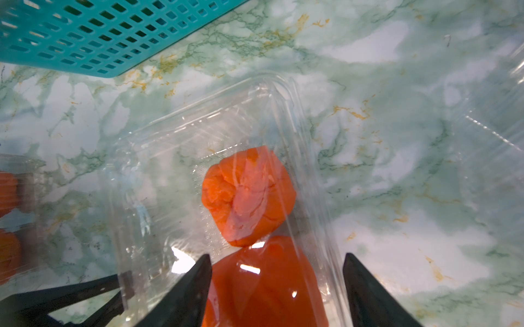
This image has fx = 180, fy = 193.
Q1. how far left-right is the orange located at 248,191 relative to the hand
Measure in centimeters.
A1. Left by 1.5 cm.

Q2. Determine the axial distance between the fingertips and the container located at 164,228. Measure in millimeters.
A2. 71 mm.

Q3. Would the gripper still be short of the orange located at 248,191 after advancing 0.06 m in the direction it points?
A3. No.

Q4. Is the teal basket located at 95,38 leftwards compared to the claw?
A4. Yes.

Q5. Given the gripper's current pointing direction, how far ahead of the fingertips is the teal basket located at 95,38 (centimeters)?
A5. 10.9 cm.

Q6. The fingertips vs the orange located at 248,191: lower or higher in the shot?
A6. Lower.

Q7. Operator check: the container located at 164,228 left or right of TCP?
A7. Left.

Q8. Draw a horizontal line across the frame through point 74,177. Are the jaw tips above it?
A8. No.

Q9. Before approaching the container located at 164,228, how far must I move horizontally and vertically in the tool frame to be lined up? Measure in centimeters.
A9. Left by 10.8 cm and down by 5.1 cm.

